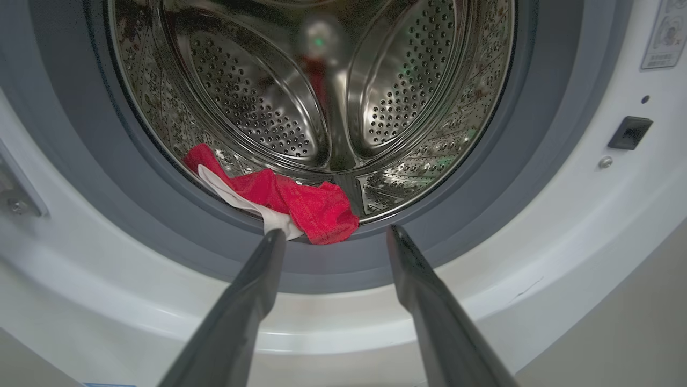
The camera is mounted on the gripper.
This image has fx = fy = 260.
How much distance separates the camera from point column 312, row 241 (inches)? 9.4
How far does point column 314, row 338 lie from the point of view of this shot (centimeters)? 23.6
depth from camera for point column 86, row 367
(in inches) 8.0
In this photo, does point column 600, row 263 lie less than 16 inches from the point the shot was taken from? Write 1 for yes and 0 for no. 1
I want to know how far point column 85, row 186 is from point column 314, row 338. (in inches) 8.1
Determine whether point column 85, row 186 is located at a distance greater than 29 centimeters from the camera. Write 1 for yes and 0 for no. 0
